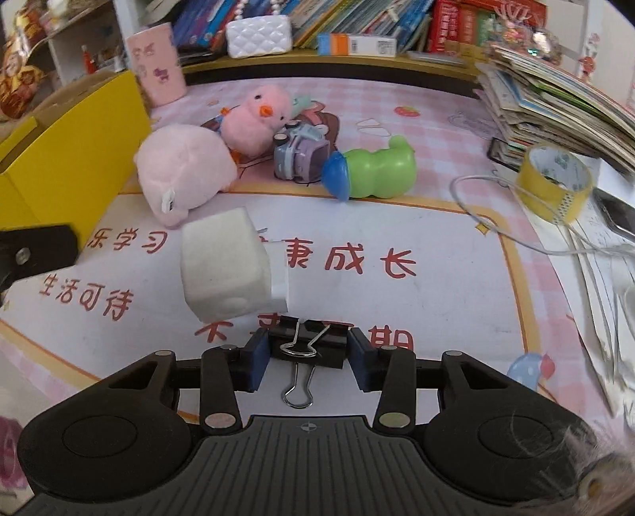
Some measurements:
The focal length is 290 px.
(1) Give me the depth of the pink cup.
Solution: Around 0.398 m
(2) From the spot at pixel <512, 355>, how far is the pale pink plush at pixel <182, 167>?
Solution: Around 0.267 m
